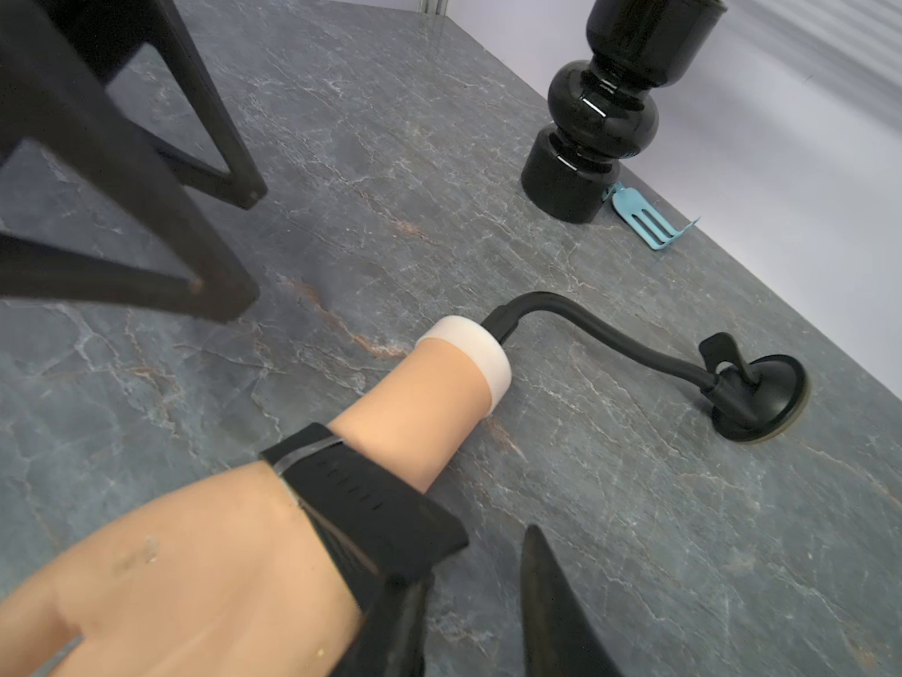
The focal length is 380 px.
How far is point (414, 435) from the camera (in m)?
0.159
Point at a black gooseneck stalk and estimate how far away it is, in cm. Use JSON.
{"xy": [757, 393], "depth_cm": 26.2}
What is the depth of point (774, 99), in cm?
40.5
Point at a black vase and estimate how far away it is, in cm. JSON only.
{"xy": [647, 35], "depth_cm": 28.1}
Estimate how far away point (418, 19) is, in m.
0.592
